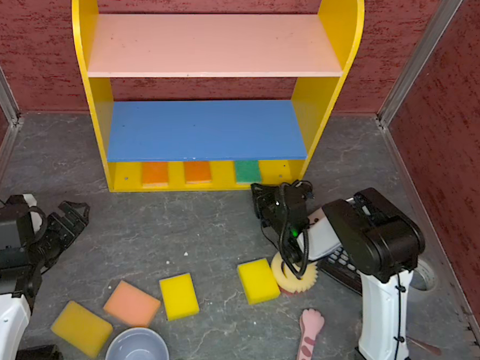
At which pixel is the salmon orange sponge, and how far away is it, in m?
(129, 305), 0.842 m
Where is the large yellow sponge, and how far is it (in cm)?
(77, 324), 82.3 cm
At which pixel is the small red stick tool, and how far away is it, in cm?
(435, 349), 81.1 cm
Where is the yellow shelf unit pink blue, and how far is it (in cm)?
(148, 147), 91.9 cm
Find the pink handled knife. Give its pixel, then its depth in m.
(311, 321), 0.820 m
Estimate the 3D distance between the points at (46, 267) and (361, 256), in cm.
53.3
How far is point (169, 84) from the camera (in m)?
1.17
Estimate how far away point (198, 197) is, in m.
1.05
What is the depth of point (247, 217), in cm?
100.8
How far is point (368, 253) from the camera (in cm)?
56.3
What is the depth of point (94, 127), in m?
0.85
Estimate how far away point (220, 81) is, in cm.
116.6
